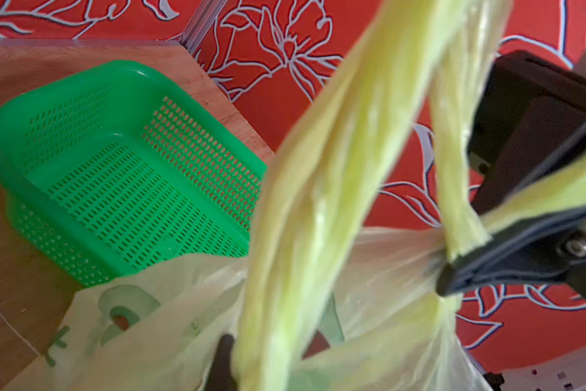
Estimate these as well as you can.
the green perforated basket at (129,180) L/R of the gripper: left
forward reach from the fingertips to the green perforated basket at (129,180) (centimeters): 32.5
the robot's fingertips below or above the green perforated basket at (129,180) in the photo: below
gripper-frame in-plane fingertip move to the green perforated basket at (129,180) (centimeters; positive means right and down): [-14.9, 14.9]
